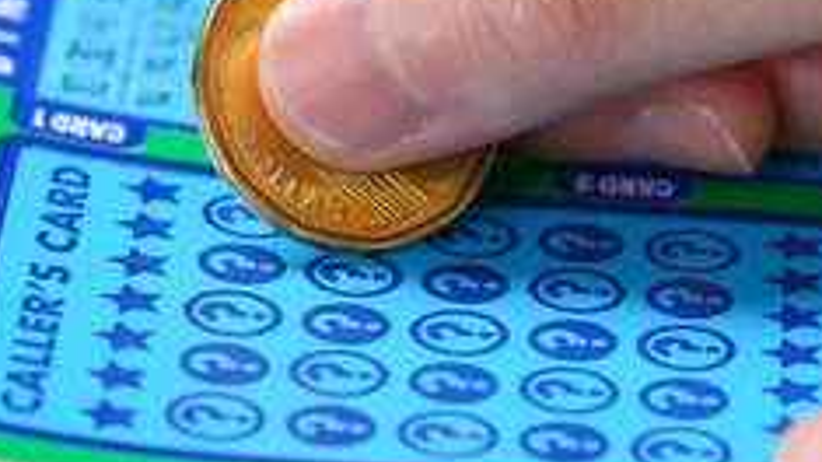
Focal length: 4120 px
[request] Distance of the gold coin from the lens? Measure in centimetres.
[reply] 35.5 cm
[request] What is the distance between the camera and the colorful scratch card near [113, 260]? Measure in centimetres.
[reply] 35.1 cm
